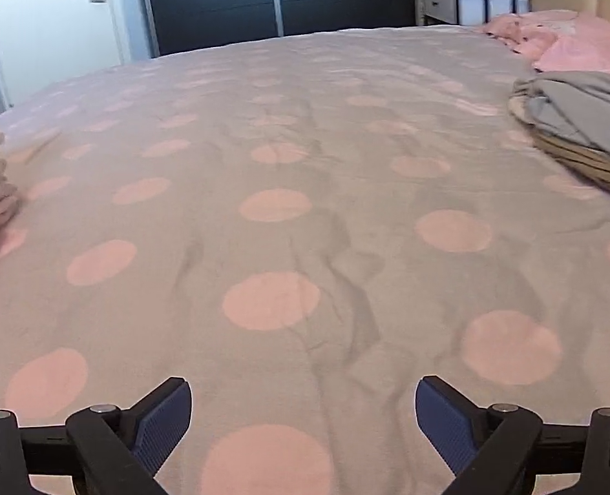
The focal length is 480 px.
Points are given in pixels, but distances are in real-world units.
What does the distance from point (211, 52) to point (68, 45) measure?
141.4 cm

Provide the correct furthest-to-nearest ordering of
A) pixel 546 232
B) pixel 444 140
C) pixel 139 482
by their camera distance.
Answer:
1. pixel 444 140
2. pixel 546 232
3. pixel 139 482

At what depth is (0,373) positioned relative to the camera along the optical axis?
315 mm

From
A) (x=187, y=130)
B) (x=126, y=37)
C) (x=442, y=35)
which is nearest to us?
(x=187, y=130)

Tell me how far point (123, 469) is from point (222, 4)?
2677 millimetres

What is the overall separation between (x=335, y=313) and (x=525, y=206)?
0.807 feet

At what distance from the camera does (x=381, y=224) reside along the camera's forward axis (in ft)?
1.464

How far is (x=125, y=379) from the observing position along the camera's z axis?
1.003 feet

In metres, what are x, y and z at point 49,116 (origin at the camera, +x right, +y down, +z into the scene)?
(-0.641, -0.336, 1.062)

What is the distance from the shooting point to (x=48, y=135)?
894mm

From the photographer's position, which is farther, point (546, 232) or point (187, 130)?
point (187, 130)

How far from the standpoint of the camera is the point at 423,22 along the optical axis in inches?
86.80

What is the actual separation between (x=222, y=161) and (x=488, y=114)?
416 millimetres

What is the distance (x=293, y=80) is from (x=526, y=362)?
84.5 centimetres

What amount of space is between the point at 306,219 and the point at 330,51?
3.120 ft

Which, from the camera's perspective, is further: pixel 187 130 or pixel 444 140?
pixel 187 130

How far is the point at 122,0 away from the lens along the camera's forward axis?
7.316ft

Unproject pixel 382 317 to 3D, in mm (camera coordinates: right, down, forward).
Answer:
(55, 49, 337)

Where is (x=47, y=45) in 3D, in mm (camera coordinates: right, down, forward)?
(-1460, -1168, 2294)

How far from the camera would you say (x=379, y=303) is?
351 mm

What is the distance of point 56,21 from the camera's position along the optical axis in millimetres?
2226

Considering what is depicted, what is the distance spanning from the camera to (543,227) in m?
0.417
